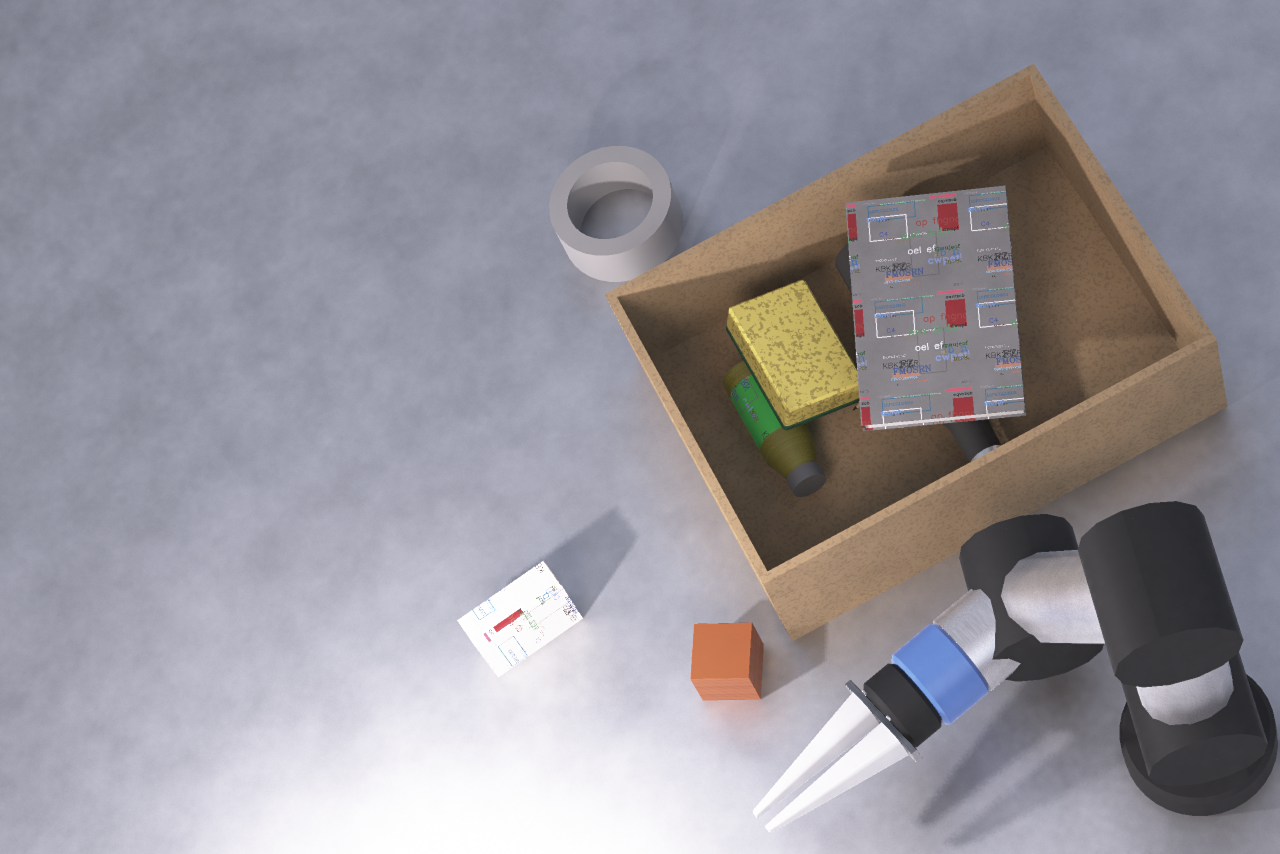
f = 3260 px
The sponge at 793,354 appears at a camera distance of 2.7 metres.
Of pixel 1095,622 and the bottle at 772,438, the one sitting further away is the bottle at 772,438.
The nearer to the camera, of pixel 922,692 and pixel 634,39, is pixel 922,692.
